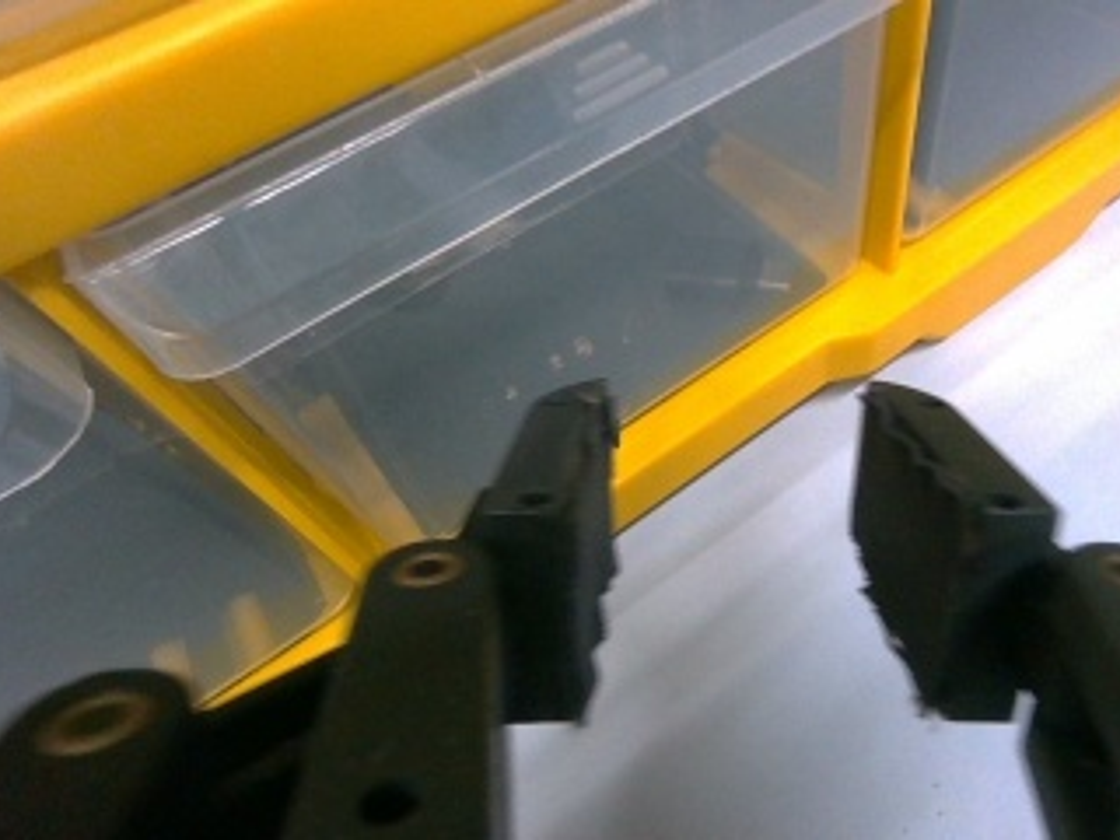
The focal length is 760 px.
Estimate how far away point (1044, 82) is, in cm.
15.2
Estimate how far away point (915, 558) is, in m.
0.08
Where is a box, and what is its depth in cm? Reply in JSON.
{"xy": [558, 218], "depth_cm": 10.3}
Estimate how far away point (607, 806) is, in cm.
13.3
